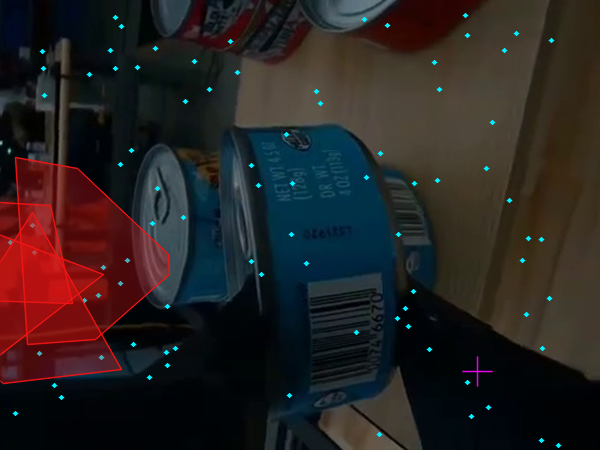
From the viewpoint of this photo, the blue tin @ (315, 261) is eight centimetres away.
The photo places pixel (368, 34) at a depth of fifteen centimetres.
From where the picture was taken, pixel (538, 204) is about twenty-six centimetres away.
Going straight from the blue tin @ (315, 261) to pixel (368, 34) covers eleven centimetres.
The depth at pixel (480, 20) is fourteen centimetres.
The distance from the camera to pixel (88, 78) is three hundred fourteen centimetres.
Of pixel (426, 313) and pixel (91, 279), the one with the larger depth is pixel (91, 279).
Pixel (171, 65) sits three hundred fifteen centimetres from the camera.
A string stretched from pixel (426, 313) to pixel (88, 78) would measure three hundred sixty-seven centimetres.
